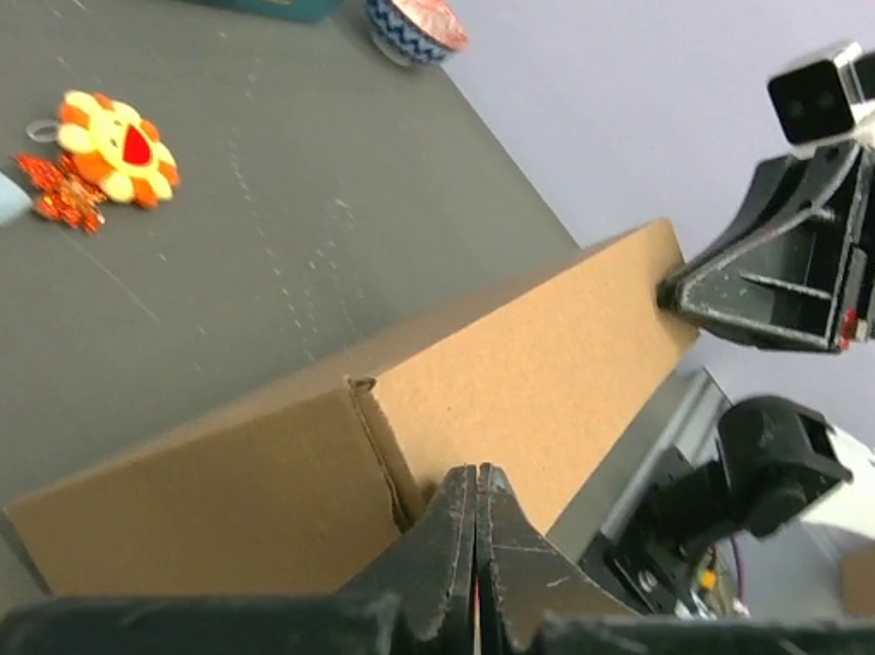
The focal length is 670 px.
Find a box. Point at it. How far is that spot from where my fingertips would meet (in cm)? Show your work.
Where the fingertips would meet: at (475, 481), depth ≈ 14.9 cm
Box: at (281, 492), depth ≈ 16.0 cm
Forward = object depth - fingertip depth = 16.0 - 14.9 = 1.1 cm
Right of the fingertips ≈ -4.6 cm
Down from the fingertips ≈ 0.4 cm
Straight-line distance = √(forward² + right² + down²) = √(1.1² + (-4.6)² + 0.4²) = 4.7 cm
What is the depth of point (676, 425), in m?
0.694
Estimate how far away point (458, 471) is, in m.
0.141
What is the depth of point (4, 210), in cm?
30.7
